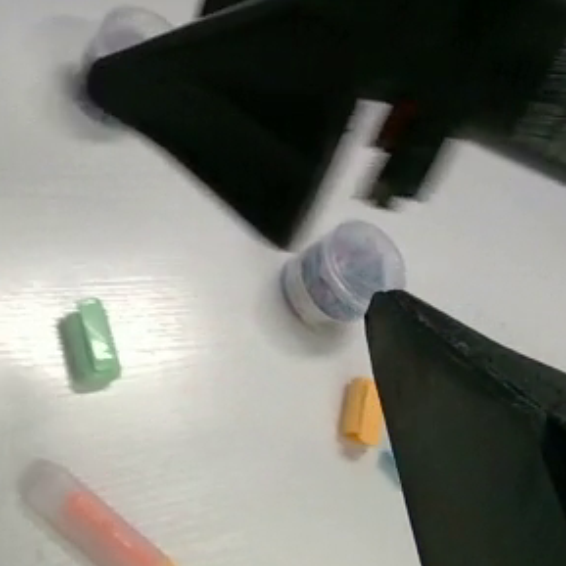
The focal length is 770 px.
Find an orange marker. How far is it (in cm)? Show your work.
Pixel: (81, 518)
Endpoints: (93, 560), (126, 522)
Apparent size = √((126 - 93)² + (560 - 522)²) = 50 px
True size ≈ 2.4 cm
Distance from the camera = focal length × true size / apparent size = 770 × 2.4 / 50 = 37.0 cm
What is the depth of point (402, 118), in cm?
18.9
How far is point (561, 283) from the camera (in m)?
0.632
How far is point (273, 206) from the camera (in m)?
0.193
